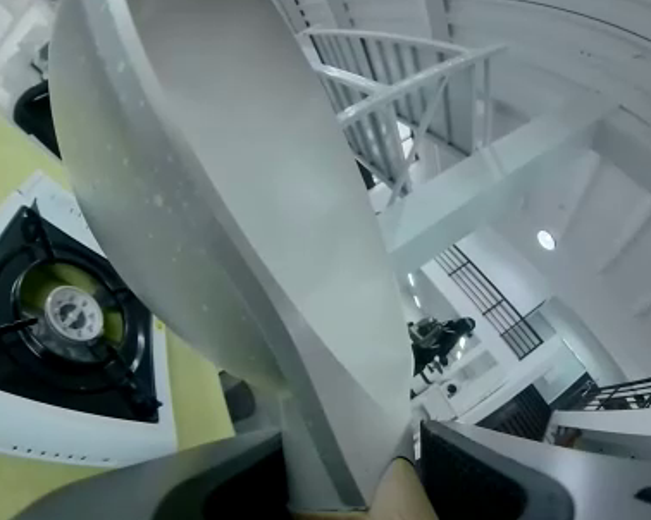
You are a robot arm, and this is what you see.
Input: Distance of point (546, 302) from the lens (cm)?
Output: approx. 547.2 cm
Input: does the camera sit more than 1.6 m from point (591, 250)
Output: yes
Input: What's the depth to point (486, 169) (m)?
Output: approx. 1.019 m
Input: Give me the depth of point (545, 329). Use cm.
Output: approx. 510.0 cm
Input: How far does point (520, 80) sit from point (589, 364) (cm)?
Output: approx. 757.7 cm
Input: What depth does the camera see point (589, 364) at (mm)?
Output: approx. 4462 mm
